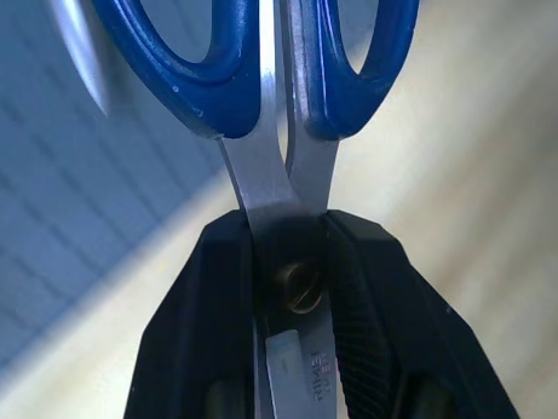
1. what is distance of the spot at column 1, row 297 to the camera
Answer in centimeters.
roughly 25.6 cm
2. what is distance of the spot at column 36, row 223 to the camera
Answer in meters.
roughly 0.245 m
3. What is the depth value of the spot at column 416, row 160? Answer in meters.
roughly 0.294 m
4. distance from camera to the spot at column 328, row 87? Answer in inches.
roughly 3.5 in
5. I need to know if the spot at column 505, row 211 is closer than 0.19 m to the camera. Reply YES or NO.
NO
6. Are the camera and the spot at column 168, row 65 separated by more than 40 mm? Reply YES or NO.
YES
